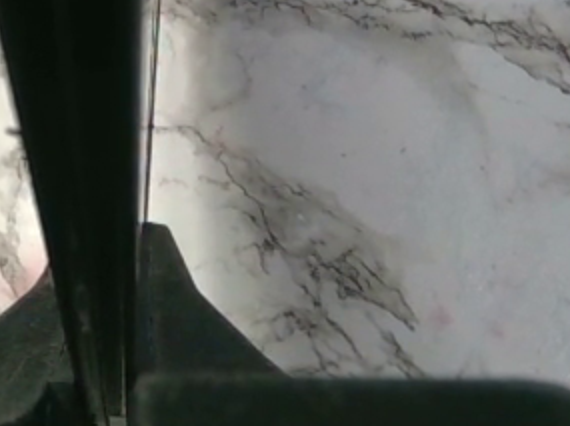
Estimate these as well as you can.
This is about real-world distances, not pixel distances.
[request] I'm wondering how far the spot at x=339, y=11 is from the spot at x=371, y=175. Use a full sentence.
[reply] The estimated distance from the spot at x=339, y=11 to the spot at x=371, y=175 is 3.1 inches.
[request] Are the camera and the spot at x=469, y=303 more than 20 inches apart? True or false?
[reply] False.
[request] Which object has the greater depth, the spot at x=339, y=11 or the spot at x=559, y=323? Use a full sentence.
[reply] Between the spot at x=339, y=11 and the spot at x=559, y=323, the object deeper in the scene is the spot at x=339, y=11.
